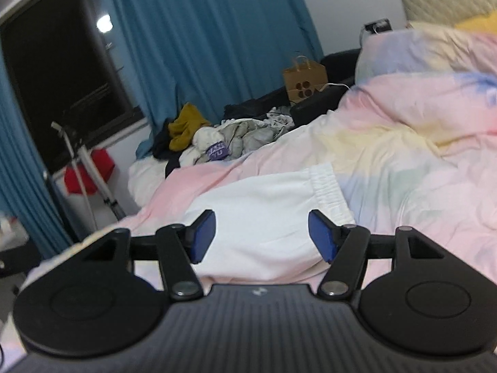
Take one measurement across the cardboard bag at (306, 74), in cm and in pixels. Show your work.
Real span ≈ 27.6 cm
Edge pixels: (285, 86), (323, 65)
Span in pixels = √((323 − 285)² + (86 − 65)²) = 43 px
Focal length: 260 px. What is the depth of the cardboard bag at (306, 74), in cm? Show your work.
Distance = focal length × real span / span in pixels = 260 × 27.6 / 43 = 166.9 cm
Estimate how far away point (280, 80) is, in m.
1.808
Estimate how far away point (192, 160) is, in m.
1.200
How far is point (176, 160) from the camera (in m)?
1.258
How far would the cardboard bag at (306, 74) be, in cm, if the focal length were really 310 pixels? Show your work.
Distance = focal length × real span / span in pixels = 310 × 27.6 / 43 = 199.0 cm
